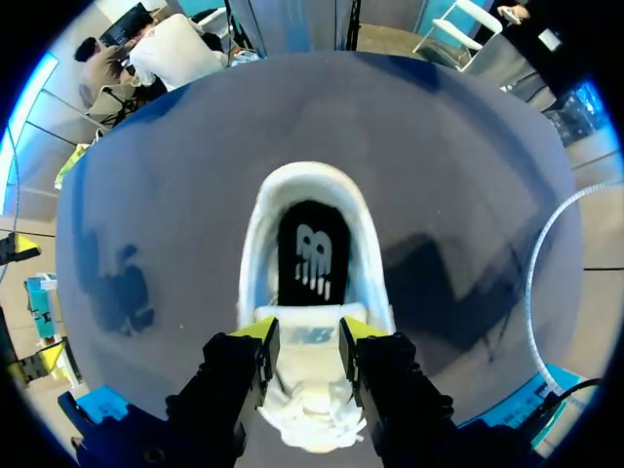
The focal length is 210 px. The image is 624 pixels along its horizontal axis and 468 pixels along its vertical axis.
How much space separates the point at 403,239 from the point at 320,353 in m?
0.144

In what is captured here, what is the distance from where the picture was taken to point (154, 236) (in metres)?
0.222

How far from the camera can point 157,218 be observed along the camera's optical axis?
223mm

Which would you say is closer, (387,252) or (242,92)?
(387,252)

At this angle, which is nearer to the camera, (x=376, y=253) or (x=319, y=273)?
(x=376, y=253)

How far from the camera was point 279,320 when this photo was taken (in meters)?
0.116

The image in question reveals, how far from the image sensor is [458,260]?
0.630 feet

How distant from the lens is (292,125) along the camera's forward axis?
218 mm

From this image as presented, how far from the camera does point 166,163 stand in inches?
9.00

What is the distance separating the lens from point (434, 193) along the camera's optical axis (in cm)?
20.0

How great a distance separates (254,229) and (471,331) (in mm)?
276

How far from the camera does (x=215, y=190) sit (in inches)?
8.59

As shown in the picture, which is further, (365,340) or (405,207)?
(405,207)

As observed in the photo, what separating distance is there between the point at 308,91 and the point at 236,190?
0.162 metres

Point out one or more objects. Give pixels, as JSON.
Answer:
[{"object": "shoe tongue", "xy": [309, 337]}]

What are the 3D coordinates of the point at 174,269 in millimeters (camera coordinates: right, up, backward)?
(-170, -38, -216)

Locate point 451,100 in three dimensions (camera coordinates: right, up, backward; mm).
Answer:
(218, 213, -206)

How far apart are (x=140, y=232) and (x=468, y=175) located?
455mm
